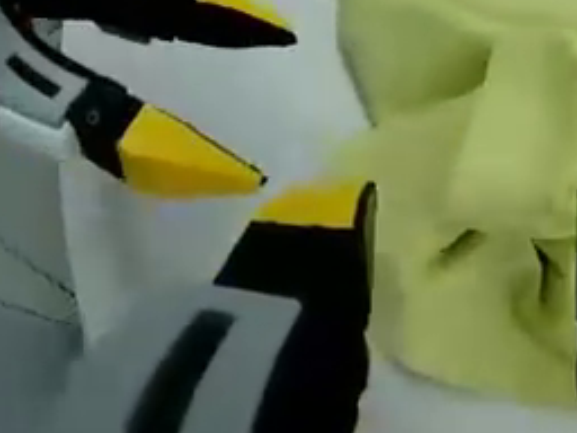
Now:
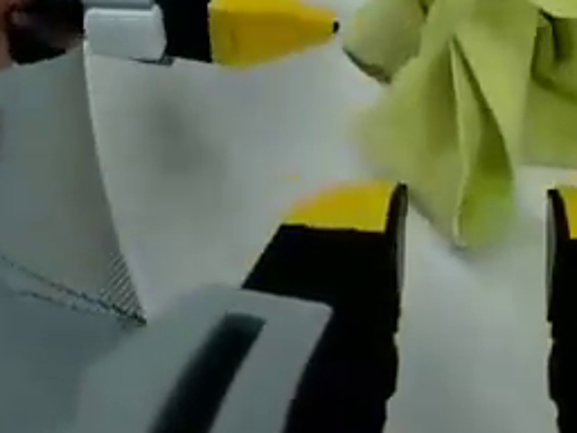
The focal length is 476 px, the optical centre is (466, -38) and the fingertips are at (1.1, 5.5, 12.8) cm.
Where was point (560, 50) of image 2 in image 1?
[545, 292]
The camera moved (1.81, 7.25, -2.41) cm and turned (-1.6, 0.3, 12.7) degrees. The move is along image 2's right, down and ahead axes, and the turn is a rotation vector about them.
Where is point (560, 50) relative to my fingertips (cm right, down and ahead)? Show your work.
In image 1: (545, 292)
Lens distortion: too large to triangulate
Estimated depth ≈ 16.0 cm
Right of the camera = (x - centre x) · depth / focal length = (560 - 466) · 16.0 / 476 = 3.2 cm
Down from the camera = (y - centre y) · depth / focal length = (50 - (-38)) · 16.0 / 476 = 3.0 cm
From the fingertips = (right, down, depth) - fingertips = (3.2, 3.0, 16.0) - (1.1, 5.5, 12.8) = (2.1, -2.5, 3.2) cm
Between the fingers? no
